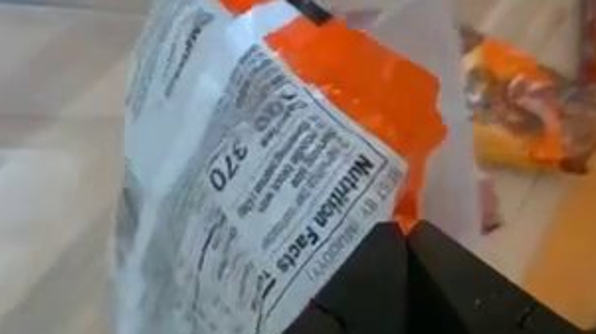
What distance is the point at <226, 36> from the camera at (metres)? Its depth is about 0.140 m.
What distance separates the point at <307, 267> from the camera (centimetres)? It's 12.0 cm away.
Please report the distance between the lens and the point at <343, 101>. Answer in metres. The depth is 0.125 m.
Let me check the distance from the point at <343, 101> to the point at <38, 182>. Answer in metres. They're about 0.202 m apart.
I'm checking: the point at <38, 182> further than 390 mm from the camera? no
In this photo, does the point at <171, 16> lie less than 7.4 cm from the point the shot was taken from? no
